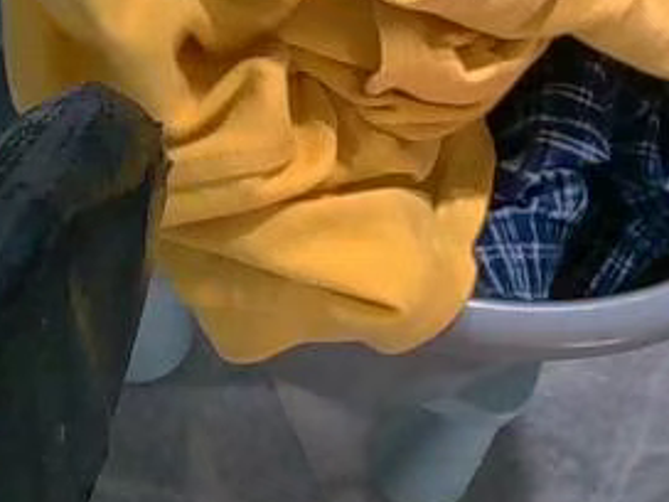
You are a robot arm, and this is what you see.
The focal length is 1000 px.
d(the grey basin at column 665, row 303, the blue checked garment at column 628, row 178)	48 millimeters
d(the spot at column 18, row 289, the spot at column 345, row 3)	222 millimeters
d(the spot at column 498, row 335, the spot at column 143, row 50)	145 millimeters
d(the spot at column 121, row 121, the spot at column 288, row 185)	183 millimeters
